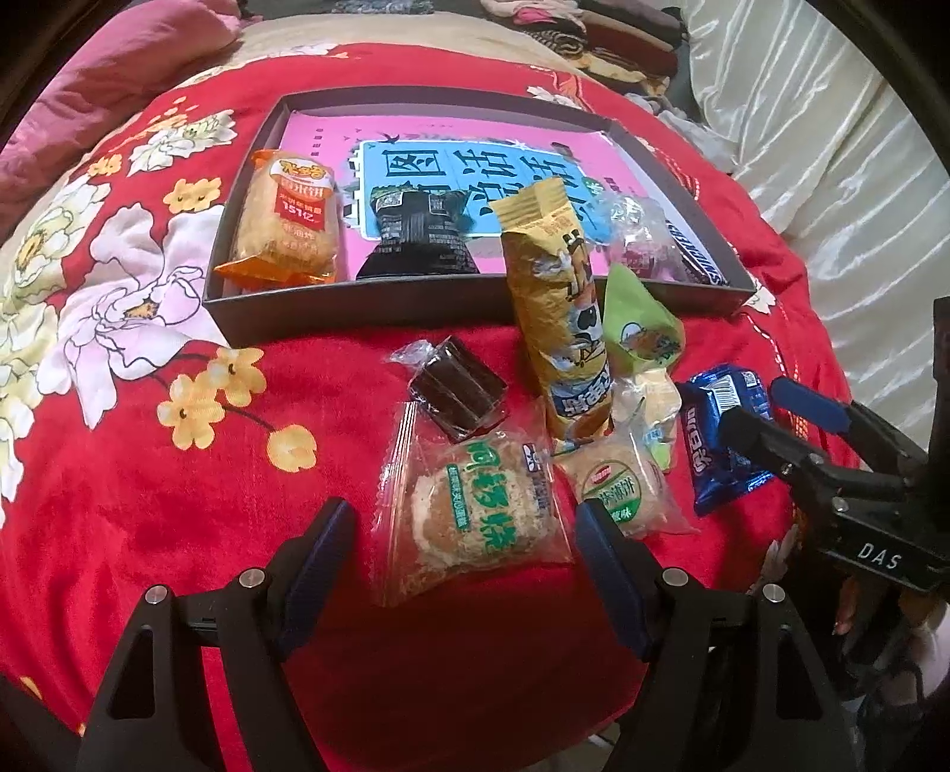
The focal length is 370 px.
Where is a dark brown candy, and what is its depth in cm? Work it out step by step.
Location: (456, 389)
Endpoints: (433, 418), (485, 366)
Span in the image = √((485 - 433)² + (418 - 366)²) = 74 px
True span ≈ 2.6 cm
Depth = focal length · true span / span in the image = 370 · 2.6 / 74 = 13.0 cm
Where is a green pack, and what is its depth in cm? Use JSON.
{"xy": [645, 336], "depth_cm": 14.2}
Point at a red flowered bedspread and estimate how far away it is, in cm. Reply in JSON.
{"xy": [529, 647], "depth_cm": 10.9}
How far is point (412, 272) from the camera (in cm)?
14.0
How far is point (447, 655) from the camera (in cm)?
10.2
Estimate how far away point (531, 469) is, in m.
0.118
